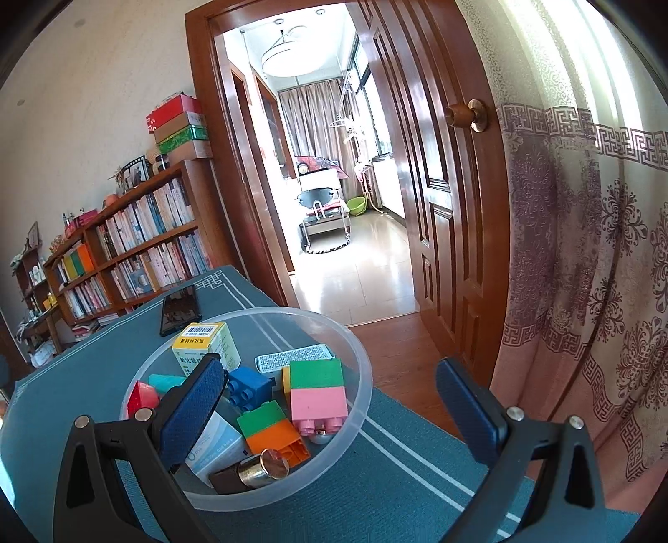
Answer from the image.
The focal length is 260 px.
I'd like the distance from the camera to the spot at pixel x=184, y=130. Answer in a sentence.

By my estimate, the spot at pixel x=184, y=130 is 79.4 cm from the camera.

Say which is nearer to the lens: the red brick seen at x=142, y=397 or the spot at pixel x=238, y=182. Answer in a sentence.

In the comparison between the red brick seen at x=142, y=397 and the spot at pixel x=238, y=182, the closer to the camera is the red brick seen at x=142, y=397.

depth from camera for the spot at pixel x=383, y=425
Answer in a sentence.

In this image, the depth of the spot at pixel x=383, y=425 is roughly 16.6 cm.

